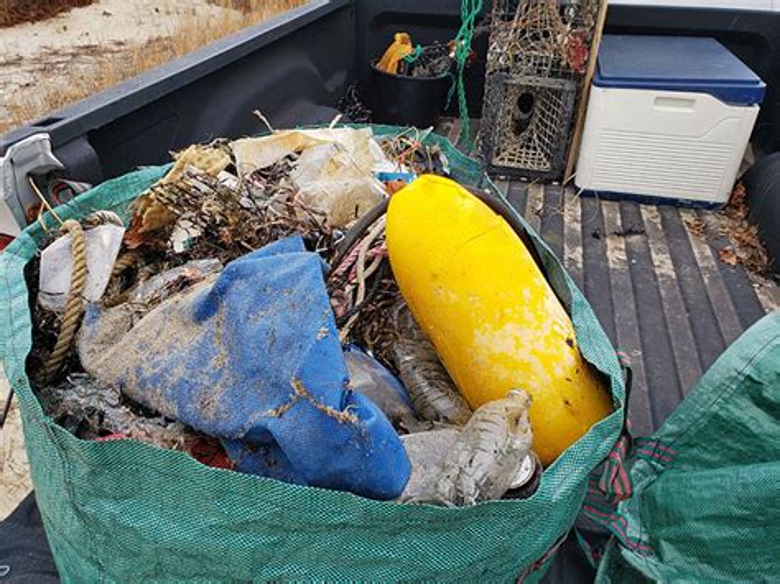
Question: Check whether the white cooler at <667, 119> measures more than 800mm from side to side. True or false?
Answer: False

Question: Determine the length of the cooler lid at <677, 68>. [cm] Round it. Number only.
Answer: 35

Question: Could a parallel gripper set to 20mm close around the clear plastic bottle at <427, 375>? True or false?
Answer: False

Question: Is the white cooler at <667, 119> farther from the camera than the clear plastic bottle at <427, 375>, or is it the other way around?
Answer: white cooler

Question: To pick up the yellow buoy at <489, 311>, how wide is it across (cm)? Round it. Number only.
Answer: 16

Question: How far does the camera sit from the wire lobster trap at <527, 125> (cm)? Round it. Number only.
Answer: 205

